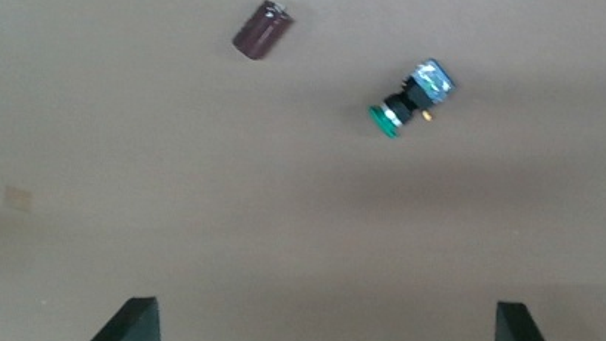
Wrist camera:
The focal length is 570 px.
Looking through the camera, the green-capped button at <410, 105> is about 52.5 cm away.
Measured across, the dark-red cylinder at <263, 30> comes to 3.4 cm.
Judging from the image, the dark-red cylinder at <263, 30> is about 5.5 cm long.
From the viewpoint of this photo, the dark-red cylinder at <263, 30> is 52.6 cm away.
